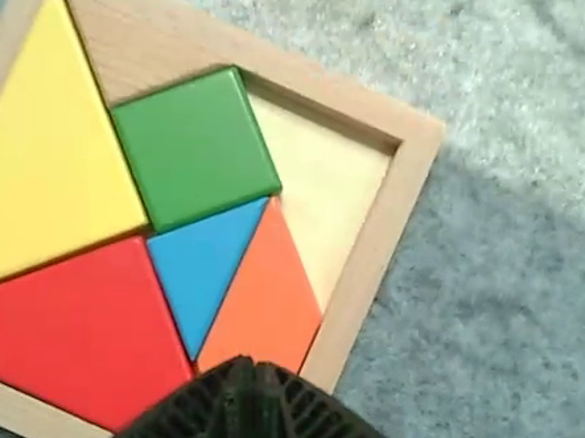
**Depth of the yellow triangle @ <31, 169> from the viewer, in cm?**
15.5 centimeters.

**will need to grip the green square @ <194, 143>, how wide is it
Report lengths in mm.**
35 millimeters.

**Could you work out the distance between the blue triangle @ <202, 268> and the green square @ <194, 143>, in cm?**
3.3 centimeters.

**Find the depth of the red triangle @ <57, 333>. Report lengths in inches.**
6.0 inches.

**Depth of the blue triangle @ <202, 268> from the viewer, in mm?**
155 millimeters.

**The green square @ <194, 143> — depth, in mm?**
156 millimeters.

